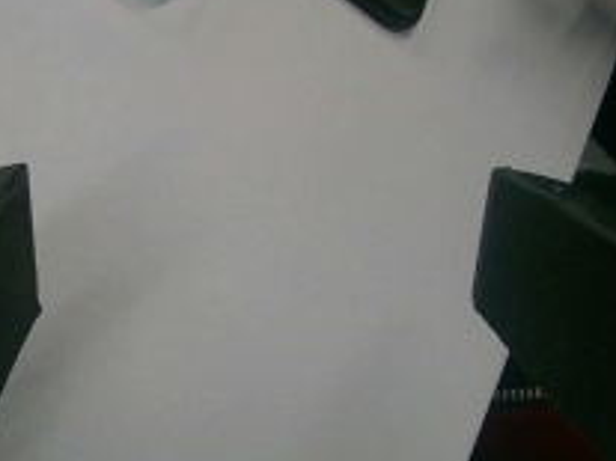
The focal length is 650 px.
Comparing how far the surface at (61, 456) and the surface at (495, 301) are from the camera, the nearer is the surface at (495, 301).
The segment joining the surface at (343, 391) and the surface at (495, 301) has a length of 7.9cm.
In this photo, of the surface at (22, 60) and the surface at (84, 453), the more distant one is the surface at (22, 60).
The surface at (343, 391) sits 17.6cm from the camera.
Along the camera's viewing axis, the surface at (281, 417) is 16.2cm out.
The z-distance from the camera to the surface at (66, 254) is 14.7cm.
